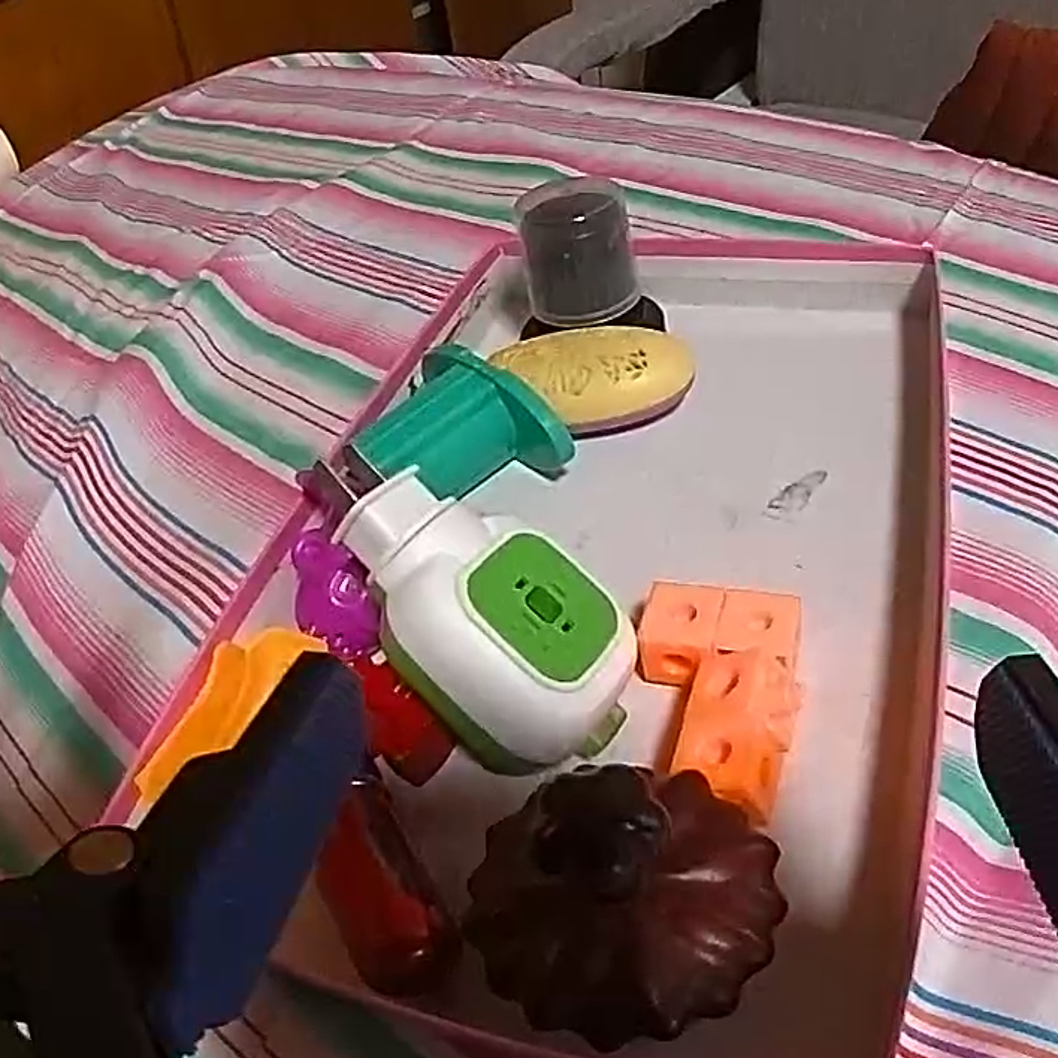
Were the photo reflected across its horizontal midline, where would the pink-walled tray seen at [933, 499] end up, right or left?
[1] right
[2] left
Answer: [1]
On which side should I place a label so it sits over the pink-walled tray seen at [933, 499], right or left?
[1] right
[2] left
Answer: [1]
